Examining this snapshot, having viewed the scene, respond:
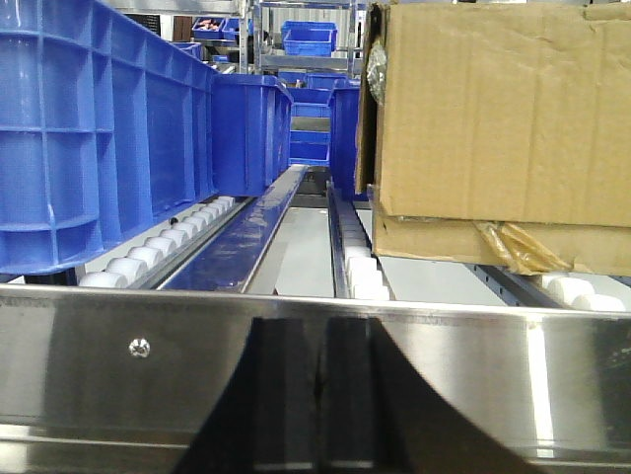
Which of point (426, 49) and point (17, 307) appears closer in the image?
point (17, 307)

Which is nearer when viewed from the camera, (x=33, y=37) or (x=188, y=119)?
(x=33, y=37)

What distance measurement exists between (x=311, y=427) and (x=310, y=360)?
18 millimetres

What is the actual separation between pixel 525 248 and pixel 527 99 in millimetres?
111

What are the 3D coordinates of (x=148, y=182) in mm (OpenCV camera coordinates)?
(-138, -32, 407)

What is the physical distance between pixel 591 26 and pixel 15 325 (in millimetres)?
392

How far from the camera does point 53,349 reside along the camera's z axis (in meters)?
0.216

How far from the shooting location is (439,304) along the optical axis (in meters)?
0.227

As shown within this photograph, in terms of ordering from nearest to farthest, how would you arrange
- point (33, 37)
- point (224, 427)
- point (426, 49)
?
point (224, 427)
point (33, 37)
point (426, 49)

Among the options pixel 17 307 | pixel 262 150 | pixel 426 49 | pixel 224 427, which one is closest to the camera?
pixel 224 427

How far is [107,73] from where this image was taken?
1.076 ft

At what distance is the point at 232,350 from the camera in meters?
0.228

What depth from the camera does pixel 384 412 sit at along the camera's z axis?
80 millimetres

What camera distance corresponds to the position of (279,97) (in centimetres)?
88.9

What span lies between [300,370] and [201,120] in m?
0.581

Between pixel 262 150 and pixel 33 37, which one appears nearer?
pixel 33 37

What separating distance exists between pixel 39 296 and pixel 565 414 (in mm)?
238

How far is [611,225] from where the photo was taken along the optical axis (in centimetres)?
36.5

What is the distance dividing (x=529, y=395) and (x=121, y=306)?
188 mm

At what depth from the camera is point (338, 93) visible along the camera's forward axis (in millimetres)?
790

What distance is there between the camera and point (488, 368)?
224 mm

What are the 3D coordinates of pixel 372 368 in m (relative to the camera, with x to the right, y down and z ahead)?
(0.011, 0.028, 0.091)

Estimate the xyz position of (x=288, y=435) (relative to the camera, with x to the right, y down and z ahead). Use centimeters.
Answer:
(-0.4, 3.2, 7.3)
